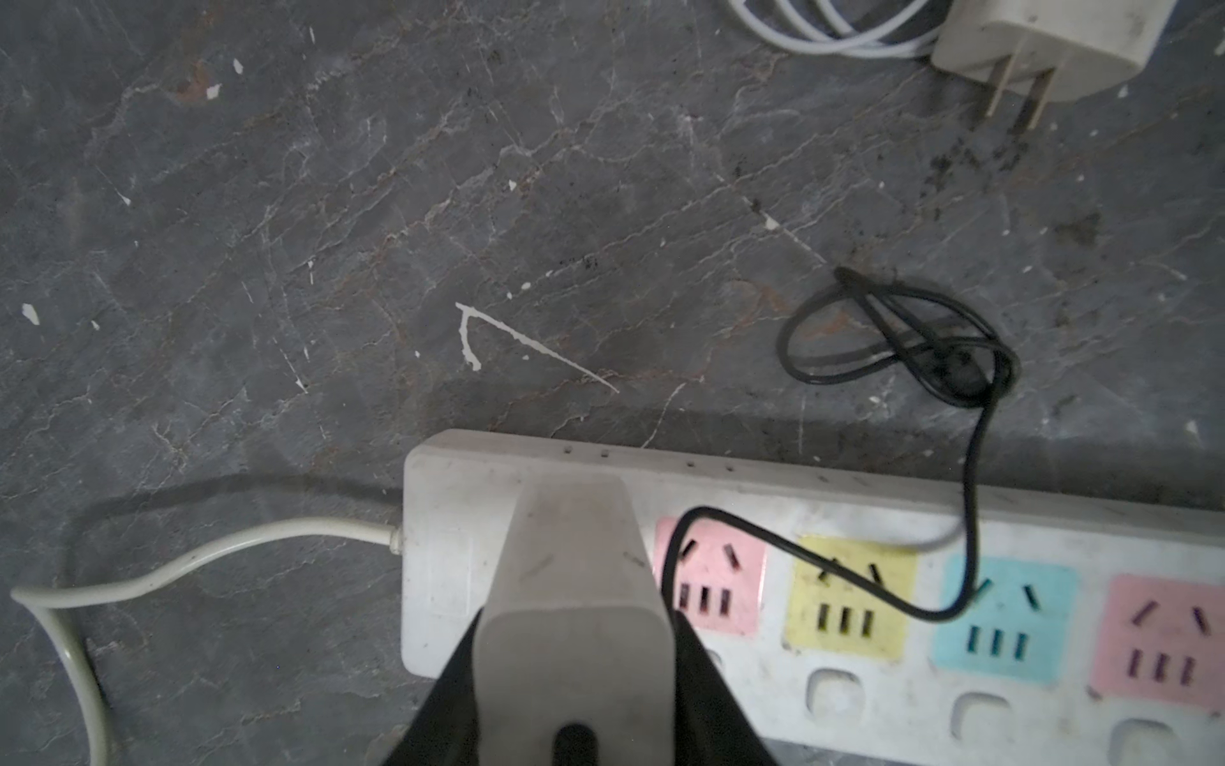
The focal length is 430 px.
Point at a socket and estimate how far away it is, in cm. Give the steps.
Pixel: (710, 576)
Endpoints: (713, 630), (726, 525)
Apparent size = √((726 - 713)² + (630 - 525)²) = 106 px
Actual size ≈ 3.2 cm
Distance from the camera = focal length · actual size / apparent size = 430 · 3.2 / 106 = 13.0 cm
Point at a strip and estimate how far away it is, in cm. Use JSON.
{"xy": [450, 530], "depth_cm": 14.3}
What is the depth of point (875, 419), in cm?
15.1
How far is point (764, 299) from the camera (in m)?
0.152
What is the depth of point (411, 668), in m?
0.151
